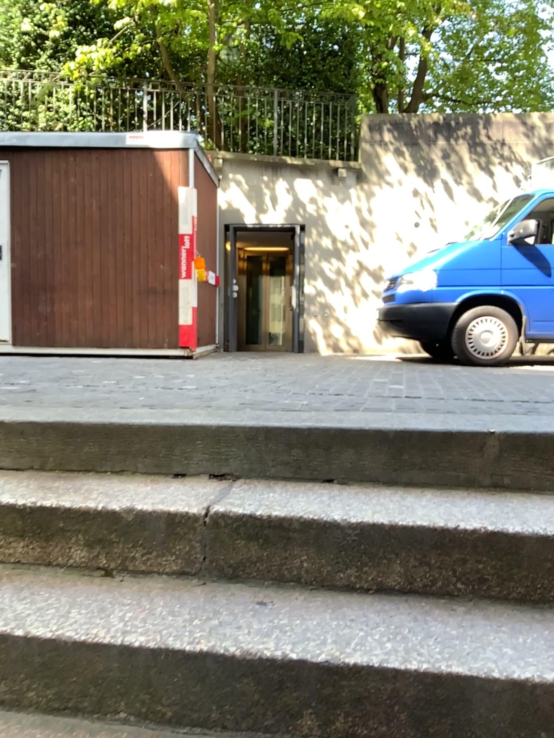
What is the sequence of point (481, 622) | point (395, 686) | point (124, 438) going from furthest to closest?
point (124, 438), point (481, 622), point (395, 686)

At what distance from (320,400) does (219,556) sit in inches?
35.4

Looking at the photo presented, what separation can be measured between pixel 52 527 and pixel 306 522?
2.09 feet

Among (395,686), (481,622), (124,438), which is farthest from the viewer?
(124,438)

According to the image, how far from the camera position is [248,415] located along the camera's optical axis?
1951 mm

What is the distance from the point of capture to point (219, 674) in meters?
1.16

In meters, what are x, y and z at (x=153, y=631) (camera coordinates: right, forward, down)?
(-0.25, 1.24, 0.53)

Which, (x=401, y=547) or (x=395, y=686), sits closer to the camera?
(x=395, y=686)

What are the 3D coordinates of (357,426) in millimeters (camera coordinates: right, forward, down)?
(221, 1721, 166)

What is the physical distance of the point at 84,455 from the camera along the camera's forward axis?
6.01 ft

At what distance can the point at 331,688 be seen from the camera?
3.71 feet

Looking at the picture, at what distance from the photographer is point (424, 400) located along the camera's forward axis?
216 cm

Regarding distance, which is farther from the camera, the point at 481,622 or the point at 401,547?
the point at 401,547

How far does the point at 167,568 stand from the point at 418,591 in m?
0.59

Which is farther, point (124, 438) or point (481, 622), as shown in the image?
point (124, 438)

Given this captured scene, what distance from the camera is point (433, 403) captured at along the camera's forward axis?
210 cm

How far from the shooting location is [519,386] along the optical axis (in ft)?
7.92

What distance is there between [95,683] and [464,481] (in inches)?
39.5

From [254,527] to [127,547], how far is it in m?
0.33

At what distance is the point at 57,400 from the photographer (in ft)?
7.50

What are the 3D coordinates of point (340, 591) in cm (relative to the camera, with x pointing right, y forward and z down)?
(14, 141, 51)

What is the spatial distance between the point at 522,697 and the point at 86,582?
954 millimetres

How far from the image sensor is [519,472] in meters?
1.62
